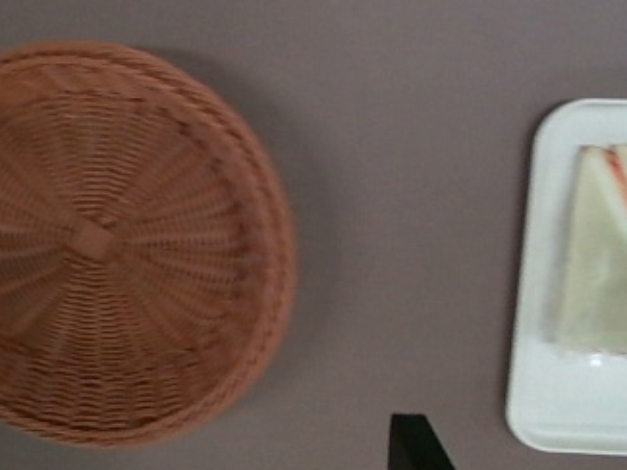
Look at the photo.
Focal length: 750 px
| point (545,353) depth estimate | 0.574m |
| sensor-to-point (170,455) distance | 0.606m |
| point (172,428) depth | 0.544m |
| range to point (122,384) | 0.560m |
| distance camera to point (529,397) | 0.585m |
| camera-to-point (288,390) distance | 0.587m |
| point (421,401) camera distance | 0.589m |
